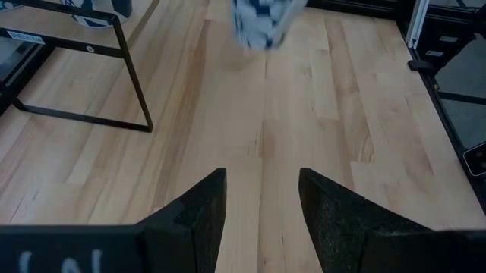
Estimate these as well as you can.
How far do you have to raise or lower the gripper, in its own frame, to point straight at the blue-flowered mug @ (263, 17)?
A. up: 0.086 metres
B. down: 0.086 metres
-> A
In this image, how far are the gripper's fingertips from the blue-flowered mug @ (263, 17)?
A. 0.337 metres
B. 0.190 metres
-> B
